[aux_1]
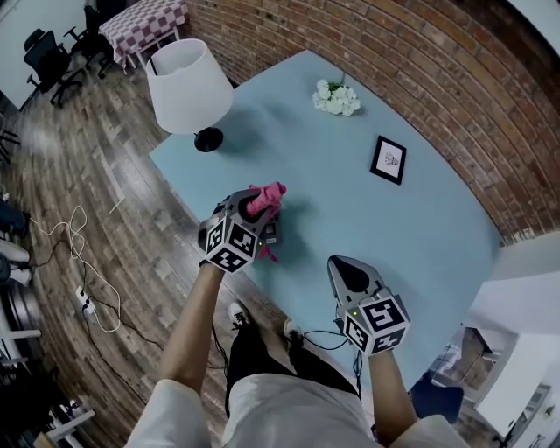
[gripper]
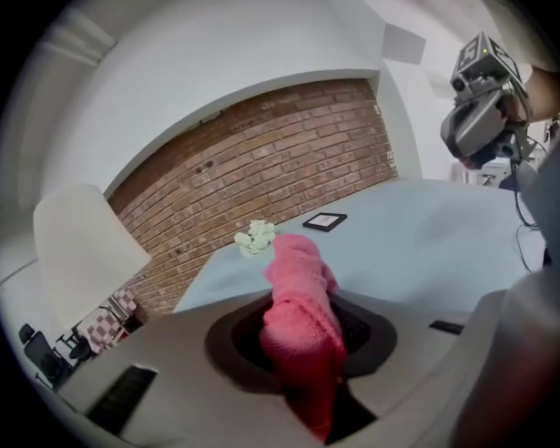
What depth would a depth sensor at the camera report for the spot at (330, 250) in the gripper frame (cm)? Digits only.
35.3
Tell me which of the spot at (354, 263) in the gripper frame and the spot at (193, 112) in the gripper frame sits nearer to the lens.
spot at (354, 263) in the gripper frame
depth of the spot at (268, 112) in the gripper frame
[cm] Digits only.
57.6
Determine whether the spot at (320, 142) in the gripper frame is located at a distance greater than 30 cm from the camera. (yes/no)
yes
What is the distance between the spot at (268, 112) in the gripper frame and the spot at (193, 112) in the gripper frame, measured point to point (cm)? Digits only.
35.3
